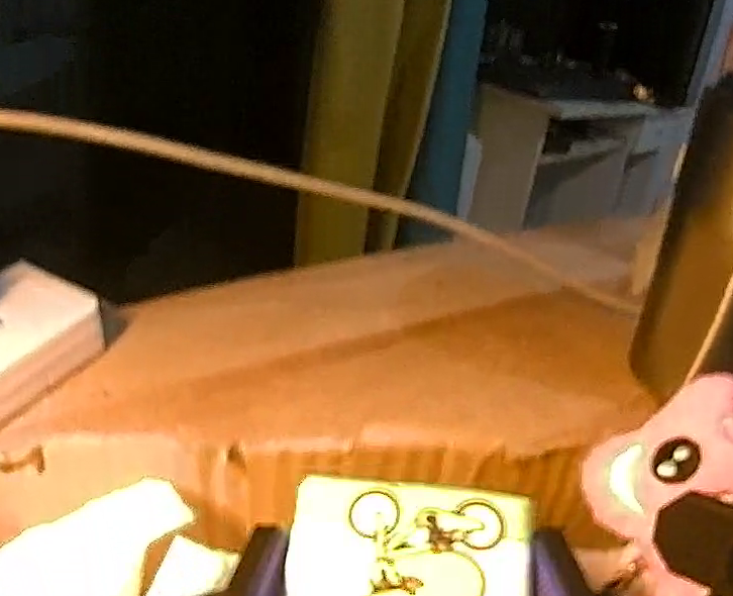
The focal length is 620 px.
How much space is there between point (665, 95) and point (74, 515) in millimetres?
1667

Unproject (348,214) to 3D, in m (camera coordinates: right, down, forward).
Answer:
(-0.025, -0.115, 0.850)

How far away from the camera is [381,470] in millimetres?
149

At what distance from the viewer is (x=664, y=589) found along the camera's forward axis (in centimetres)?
11.2

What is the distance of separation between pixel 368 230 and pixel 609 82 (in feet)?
2.733

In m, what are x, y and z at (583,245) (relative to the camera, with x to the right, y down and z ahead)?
(0.160, -0.042, 0.442)

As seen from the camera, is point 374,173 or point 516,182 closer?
point 374,173

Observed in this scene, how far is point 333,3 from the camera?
2.288 feet

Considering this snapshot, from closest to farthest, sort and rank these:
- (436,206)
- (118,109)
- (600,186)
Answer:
(118,109) → (436,206) → (600,186)

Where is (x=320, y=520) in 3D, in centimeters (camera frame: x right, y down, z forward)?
(-0.9, 4.1, 10.9)

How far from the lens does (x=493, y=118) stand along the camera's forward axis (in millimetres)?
1042

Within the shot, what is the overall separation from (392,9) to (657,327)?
23.28 inches

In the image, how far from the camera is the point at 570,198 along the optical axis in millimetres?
1314

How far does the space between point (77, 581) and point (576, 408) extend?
230 millimetres

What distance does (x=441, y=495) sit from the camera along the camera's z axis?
0.111 meters

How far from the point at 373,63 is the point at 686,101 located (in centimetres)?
110.8

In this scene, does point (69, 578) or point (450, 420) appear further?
point (450, 420)

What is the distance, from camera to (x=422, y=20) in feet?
2.581

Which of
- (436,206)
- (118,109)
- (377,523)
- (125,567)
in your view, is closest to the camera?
(377,523)

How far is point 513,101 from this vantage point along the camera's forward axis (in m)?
1.009

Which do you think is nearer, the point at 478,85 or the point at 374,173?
the point at 374,173

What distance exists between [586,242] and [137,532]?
0.401m

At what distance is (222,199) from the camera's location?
2.784 ft
